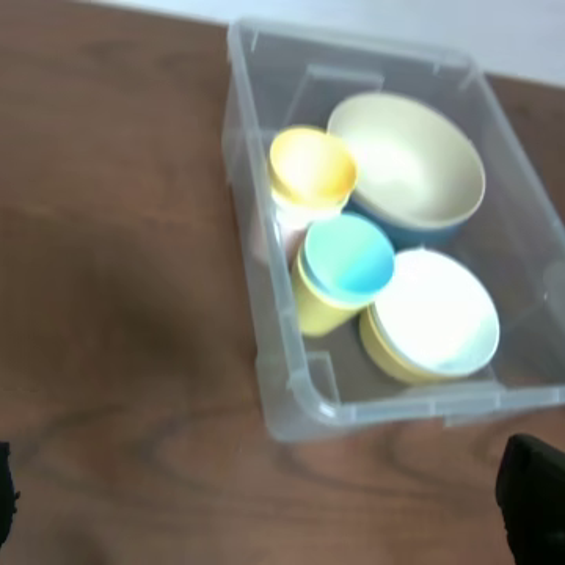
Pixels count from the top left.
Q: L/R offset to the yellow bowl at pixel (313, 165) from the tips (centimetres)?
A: right: 5.5 centimetres
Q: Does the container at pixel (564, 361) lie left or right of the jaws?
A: right
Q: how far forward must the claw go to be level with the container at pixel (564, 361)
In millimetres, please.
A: 281 millimetres
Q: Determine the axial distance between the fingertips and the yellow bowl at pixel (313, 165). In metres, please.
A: 0.346 metres
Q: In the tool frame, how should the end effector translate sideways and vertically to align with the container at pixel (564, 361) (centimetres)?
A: right: 26.7 centimetres and down: 17.2 centimetres
